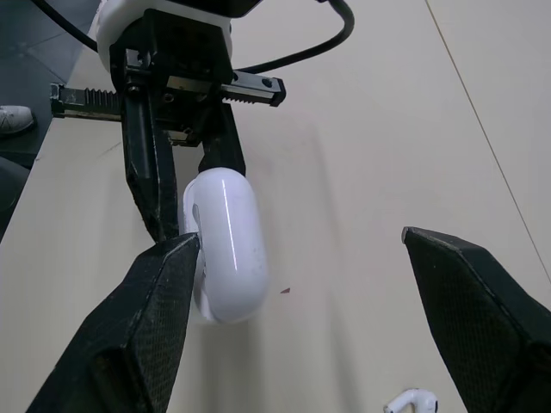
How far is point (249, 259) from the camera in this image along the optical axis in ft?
0.333

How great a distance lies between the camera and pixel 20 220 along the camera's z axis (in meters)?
0.197

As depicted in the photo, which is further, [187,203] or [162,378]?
[187,203]

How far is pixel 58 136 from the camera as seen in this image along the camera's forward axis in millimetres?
230

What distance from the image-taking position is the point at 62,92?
0.127 meters

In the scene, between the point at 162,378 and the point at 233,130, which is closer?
the point at 162,378

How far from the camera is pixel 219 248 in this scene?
0.103 m

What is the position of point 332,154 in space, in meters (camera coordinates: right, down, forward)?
(0.047, -0.046, 0.286)

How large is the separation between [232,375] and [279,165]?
0.152 metres

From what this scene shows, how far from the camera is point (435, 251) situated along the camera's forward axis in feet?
0.278

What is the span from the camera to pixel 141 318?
61 millimetres

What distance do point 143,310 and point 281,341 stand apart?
0.508ft

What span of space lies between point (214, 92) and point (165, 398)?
119mm

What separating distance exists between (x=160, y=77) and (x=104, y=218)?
117 millimetres

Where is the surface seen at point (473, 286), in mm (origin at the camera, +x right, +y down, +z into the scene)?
(41, 16, 69)

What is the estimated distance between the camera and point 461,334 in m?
0.074

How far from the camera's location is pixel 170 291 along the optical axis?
76 millimetres

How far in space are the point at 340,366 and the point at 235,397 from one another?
6.6 centimetres

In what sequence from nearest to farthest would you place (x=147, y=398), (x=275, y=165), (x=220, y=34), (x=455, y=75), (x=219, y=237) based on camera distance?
(x=147, y=398)
(x=219, y=237)
(x=220, y=34)
(x=275, y=165)
(x=455, y=75)

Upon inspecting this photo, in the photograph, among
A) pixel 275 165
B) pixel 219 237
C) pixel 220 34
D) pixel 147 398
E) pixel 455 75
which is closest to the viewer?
pixel 147 398

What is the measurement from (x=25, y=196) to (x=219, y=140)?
0.142 metres

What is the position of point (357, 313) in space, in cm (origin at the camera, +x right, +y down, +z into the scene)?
(5.4, 7.0, 22.3)

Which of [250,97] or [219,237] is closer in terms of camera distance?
[219,237]
